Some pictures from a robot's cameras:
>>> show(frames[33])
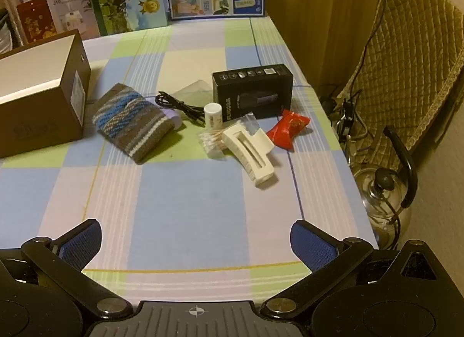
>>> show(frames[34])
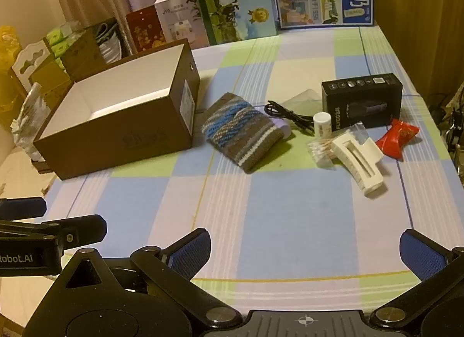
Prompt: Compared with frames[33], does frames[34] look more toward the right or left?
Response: left

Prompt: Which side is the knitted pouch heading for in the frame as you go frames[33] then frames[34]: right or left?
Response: right

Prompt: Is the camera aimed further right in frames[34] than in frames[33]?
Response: no

